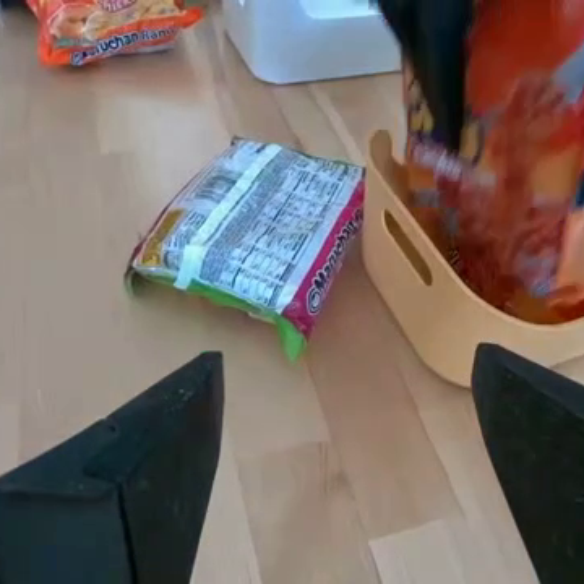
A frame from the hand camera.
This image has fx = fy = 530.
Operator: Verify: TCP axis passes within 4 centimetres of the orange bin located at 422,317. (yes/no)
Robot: no
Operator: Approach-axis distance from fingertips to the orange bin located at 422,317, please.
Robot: 5.7 inches
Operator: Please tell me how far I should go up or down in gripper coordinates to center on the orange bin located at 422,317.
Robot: 1.9 inches down
